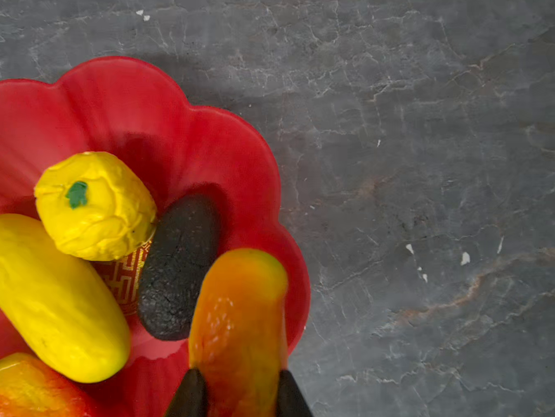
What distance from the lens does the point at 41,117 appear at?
169 millimetres

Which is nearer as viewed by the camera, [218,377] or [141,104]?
[218,377]

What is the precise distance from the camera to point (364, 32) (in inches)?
10.56

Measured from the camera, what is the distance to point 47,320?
0.451 feet

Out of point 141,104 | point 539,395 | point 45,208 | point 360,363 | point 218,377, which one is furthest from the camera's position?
point 539,395

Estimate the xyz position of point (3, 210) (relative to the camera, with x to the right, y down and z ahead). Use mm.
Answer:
(-191, 1, 171)

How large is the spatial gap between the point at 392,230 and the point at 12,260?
26.5 centimetres

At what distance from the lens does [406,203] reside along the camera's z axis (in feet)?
0.819

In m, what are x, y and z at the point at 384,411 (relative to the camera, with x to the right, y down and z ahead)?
(0.081, 0.147, 0.219)

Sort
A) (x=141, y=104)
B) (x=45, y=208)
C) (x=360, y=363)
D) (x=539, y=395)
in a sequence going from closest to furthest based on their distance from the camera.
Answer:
(x=45, y=208) < (x=141, y=104) < (x=360, y=363) < (x=539, y=395)

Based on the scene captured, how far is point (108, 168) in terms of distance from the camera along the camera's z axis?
14.9 centimetres

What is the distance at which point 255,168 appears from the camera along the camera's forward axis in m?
0.179

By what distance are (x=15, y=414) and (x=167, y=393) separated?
0.082 m

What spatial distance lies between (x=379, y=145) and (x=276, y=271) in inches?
7.68

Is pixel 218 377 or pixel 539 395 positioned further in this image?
pixel 539 395

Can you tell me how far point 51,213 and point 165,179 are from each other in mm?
79

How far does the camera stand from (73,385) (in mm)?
145

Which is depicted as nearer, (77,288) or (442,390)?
(77,288)

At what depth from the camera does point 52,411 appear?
0.443 feet

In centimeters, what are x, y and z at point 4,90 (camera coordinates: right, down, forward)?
(-17.1, -6.9, 15.7)

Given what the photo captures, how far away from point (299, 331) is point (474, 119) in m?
0.241

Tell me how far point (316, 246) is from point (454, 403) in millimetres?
157

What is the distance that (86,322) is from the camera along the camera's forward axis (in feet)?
0.477
